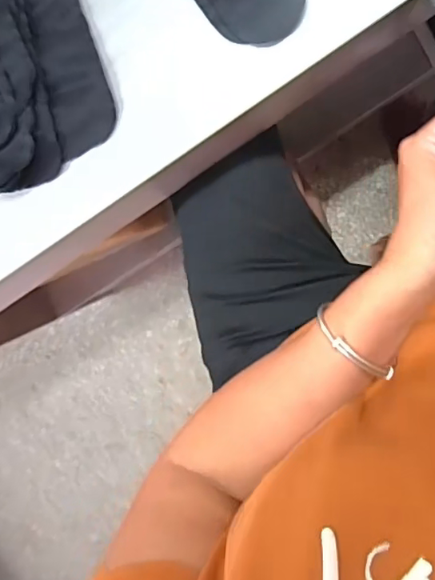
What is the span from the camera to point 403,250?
32.0 cm

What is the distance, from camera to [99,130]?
0.419 m

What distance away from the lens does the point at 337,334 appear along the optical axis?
1.128ft

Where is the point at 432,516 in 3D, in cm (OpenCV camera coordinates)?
(10.1, 10.0, 25.9)

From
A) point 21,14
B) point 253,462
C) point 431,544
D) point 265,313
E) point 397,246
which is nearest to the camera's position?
point 431,544

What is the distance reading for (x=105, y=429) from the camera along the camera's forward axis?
1298 mm

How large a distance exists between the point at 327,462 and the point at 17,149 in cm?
31.8

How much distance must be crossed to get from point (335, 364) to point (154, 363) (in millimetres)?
972

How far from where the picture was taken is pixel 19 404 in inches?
53.88

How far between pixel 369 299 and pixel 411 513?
0.119 metres

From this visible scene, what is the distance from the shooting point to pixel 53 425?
1318 millimetres

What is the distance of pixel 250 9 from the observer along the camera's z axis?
360mm

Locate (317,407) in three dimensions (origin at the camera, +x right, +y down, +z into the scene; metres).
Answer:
(0.066, 0.071, 0.353)

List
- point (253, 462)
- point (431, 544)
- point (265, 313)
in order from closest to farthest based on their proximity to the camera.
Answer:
point (431, 544) < point (253, 462) < point (265, 313)

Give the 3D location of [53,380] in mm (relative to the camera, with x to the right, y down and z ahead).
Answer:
(-357, 182, 1324)

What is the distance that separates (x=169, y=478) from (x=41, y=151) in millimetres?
253

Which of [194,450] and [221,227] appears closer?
[194,450]

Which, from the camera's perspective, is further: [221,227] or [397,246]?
[221,227]

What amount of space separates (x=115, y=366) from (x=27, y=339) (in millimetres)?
215

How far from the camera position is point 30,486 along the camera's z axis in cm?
135.0

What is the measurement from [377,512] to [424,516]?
2.2cm

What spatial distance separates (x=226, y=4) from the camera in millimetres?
364

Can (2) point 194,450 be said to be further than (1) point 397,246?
Yes
